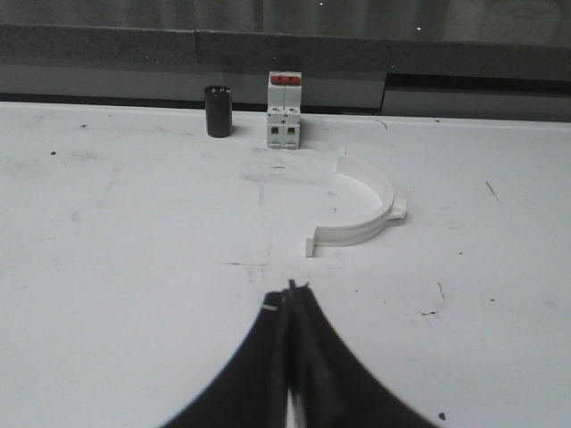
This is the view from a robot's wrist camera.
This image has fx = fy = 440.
What is the separation between the fingertips and the breaker block located at <284, 111>? Report lengths in centimeters. Answer in a sentence. The Euclidean distance from the gripper fingertips to the breaker block located at <284, 111> is 37.2 centimeters.
